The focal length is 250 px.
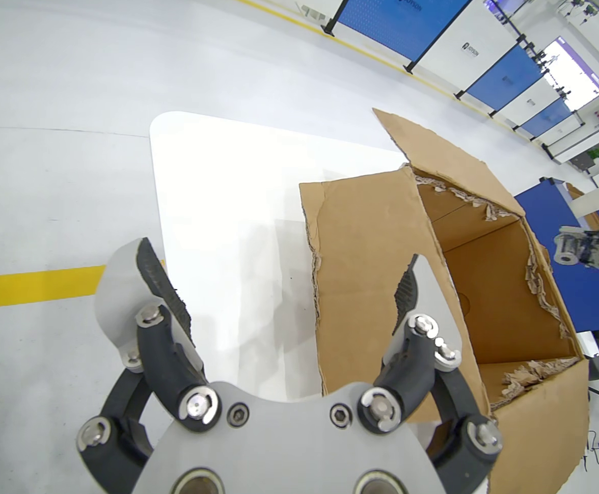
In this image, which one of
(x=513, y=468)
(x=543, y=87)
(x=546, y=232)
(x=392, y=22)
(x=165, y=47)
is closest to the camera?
(x=513, y=468)

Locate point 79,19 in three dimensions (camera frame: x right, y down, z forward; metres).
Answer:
(-1.193, -1.240, 1.116)

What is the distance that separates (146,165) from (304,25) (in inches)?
96.74

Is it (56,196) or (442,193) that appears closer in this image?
(442,193)

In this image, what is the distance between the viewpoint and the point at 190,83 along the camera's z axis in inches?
51.51

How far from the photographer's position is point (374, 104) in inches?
93.32

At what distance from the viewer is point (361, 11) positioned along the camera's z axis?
8.201ft

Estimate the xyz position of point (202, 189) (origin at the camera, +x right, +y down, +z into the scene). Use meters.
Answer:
(-0.124, -0.073, 0.304)

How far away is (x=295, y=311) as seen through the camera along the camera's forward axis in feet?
0.991

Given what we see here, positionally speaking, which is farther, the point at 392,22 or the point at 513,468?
the point at 392,22

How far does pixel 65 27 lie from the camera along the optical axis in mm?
1058

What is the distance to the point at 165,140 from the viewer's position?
0.305 m

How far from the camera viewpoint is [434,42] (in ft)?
10.032

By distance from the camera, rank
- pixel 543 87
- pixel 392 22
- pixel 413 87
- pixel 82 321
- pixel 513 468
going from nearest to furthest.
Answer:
pixel 513 468
pixel 82 321
pixel 392 22
pixel 413 87
pixel 543 87

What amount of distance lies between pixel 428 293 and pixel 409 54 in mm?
4217

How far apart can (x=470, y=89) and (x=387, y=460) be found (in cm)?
554.3

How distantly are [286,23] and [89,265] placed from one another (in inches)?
105.13

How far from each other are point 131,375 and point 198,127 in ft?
1.159

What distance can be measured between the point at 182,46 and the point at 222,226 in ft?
5.783

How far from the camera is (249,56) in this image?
1693 millimetres

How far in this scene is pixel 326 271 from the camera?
0.772 ft

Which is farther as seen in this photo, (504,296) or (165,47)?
(165,47)

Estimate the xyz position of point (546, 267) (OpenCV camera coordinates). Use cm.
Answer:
(38.6, 3.1, 37.1)
